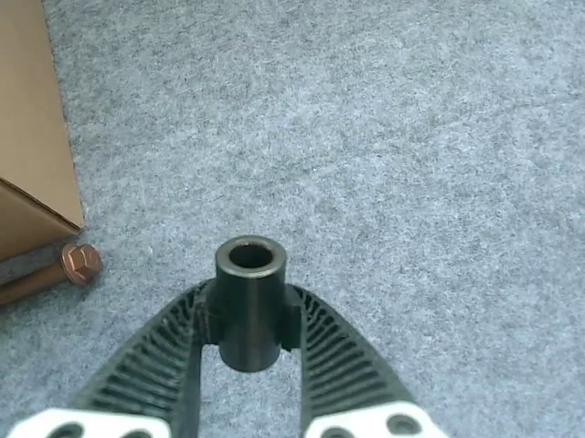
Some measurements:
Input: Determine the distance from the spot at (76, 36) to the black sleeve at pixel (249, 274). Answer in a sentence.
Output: The vector from the spot at (76, 36) to the black sleeve at pixel (249, 274) has a length of 23.6 centimeters.
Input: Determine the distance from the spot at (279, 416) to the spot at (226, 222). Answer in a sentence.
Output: The vector from the spot at (279, 416) to the spot at (226, 222) has a length of 9.0 centimeters.
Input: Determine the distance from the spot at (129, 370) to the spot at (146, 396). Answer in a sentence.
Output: The vector from the spot at (129, 370) to the spot at (146, 396) has a length of 0.8 centimeters.
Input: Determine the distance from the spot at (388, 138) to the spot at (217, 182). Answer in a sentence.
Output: The vector from the spot at (388, 138) to the spot at (217, 182) has a length of 9.0 centimeters.
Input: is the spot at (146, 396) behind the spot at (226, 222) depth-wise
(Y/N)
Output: N
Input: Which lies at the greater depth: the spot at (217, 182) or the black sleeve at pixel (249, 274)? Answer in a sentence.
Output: Of the two, the spot at (217, 182) and the black sleeve at pixel (249, 274), the farther is the spot at (217, 182).
